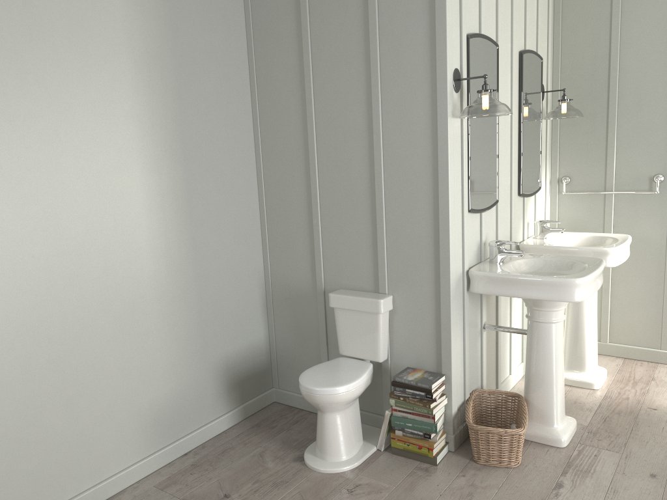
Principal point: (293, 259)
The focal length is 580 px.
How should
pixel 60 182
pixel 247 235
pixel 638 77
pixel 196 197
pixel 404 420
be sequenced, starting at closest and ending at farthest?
pixel 60 182 → pixel 404 420 → pixel 196 197 → pixel 247 235 → pixel 638 77

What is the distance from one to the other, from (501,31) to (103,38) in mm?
2015

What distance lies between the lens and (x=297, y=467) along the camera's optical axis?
285cm

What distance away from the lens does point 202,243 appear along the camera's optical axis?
3063 millimetres

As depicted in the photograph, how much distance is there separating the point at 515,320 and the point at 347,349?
1224 mm

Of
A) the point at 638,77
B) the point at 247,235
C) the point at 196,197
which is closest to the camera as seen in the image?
the point at 196,197

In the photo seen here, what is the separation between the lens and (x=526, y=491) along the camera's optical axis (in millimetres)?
2529

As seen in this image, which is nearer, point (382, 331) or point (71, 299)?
point (71, 299)

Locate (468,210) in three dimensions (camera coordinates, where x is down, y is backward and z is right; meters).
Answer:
(-0.24, -2.84, 0.87)

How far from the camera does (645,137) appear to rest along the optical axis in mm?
3650

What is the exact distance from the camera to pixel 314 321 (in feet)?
10.8

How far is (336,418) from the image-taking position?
9.24ft

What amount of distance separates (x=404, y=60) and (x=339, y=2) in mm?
473

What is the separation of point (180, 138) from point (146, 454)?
158cm

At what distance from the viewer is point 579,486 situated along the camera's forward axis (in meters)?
2.55

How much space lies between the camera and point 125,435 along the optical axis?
108 inches

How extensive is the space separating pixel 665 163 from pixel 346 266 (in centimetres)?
220

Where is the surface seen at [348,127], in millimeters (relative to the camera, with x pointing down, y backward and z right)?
(-669, -2934, 284)

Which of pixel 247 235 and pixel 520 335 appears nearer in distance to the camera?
pixel 247 235

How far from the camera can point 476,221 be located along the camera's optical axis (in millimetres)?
2968

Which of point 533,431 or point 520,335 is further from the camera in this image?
point 520,335

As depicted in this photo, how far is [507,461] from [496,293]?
2.60 feet

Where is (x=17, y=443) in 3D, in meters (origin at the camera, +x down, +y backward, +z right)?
(0.75, -2.33, -1.12)
